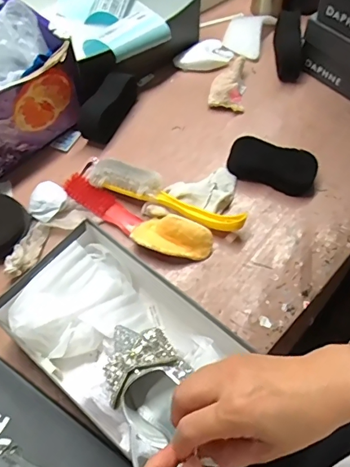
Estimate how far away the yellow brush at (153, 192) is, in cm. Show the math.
Edges: (91, 166), (244, 223)
Physical size across the view ~ 23.3 cm
Size in the image = sqrt((244 - 91)**2 + (223 - 166)**2) = 163 px
Focal length ~ 430 px
Distance = focal length * physical size / size in the image = 430 * 23.3 / 163 = 61.5 cm
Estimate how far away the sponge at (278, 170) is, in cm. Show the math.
Edges: (229, 152), (315, 179)
Physical size across the view ~ 13.4 cm
Size in the image = sqrt((315 - 229)**2 + (179 - 152)**2) = 90 px
Distance = focal length * physical size / size in the image = 430 * 13.4 / 90 = 64.0 cm
